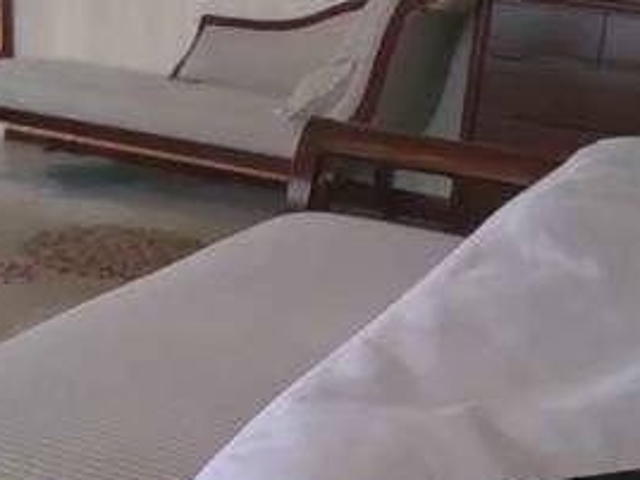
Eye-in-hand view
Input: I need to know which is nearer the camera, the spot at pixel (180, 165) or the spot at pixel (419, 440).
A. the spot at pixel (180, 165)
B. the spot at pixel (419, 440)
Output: B.
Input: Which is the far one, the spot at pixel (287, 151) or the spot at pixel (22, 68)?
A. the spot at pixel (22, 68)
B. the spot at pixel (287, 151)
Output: A.
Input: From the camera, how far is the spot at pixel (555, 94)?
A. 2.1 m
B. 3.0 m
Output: B.
